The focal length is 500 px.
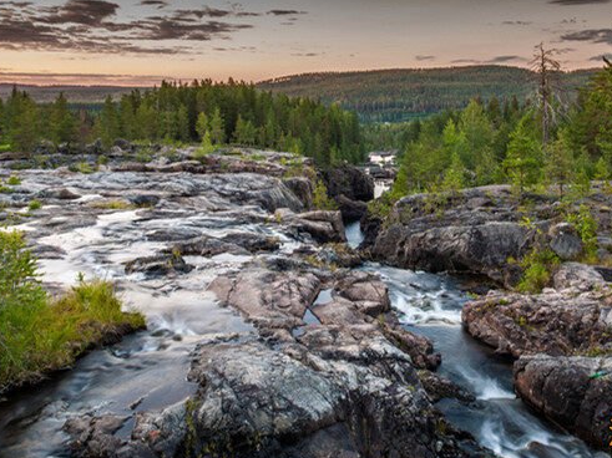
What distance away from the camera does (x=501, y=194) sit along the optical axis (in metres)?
40.9

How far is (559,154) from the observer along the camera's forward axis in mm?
36443

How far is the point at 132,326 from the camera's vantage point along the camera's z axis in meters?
15.6

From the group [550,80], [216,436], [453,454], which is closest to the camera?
[216,436]

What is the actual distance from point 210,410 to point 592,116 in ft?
226

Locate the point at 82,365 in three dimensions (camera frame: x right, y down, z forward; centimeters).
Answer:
(-579, 355, 1361)

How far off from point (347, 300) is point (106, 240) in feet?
47.1

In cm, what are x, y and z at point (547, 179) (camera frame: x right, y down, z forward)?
(2148, -437, 4347)

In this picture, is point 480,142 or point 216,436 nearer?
point 216,436

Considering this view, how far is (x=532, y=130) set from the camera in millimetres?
67440

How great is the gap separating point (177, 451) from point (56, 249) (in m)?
17.7

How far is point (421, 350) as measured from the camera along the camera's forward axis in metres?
17.5

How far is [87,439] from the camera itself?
10.2 m

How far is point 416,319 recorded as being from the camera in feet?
75.3

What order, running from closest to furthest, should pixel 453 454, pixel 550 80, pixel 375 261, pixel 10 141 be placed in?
1. pixel 453 454
2. pixel 375 261
3. pixel 550 80
4. pixel 10 141

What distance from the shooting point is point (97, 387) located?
1244 cm

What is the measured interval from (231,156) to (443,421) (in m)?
63.1

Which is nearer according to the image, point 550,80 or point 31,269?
point 31,269

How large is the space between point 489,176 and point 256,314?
47.6 m

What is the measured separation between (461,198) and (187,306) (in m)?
30.1

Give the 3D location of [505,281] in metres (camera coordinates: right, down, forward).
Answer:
(11.41, 3.03, 28.22)

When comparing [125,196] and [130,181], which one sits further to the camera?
[130,181]

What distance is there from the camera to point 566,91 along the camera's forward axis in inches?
1740
